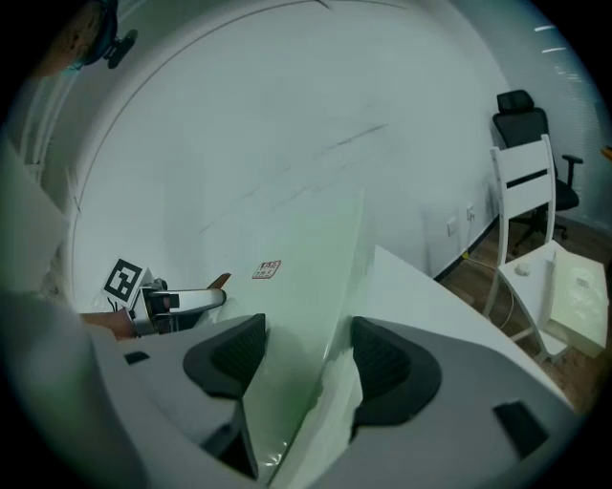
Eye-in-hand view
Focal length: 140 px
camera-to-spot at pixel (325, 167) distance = 22.1 inches
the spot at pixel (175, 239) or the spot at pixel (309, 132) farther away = the spot at pixel (175, 239)
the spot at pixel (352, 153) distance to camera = 21.6 inches
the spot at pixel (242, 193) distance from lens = 22.2 inches
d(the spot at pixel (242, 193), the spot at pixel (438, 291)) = 27.0 inches
